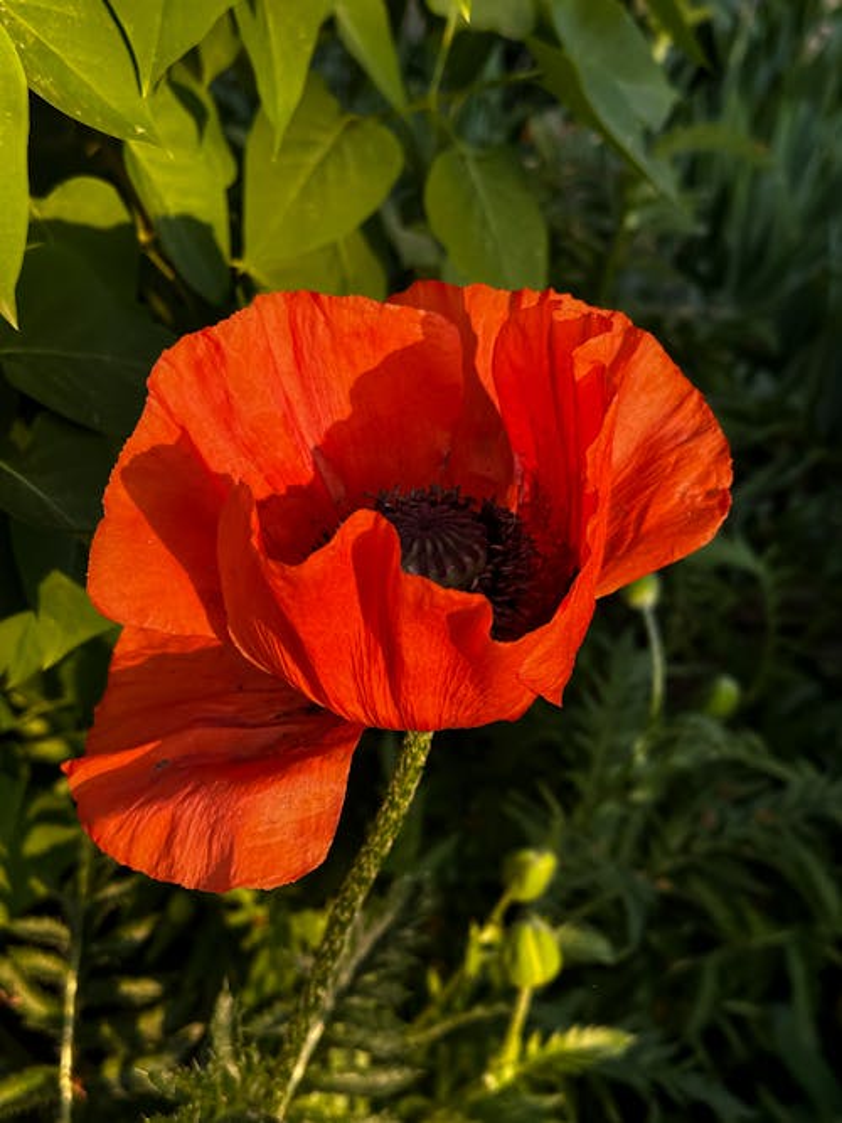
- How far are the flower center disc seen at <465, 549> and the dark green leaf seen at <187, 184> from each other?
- 104 mm
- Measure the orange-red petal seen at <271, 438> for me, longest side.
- 77 mm
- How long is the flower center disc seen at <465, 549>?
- 35 mm
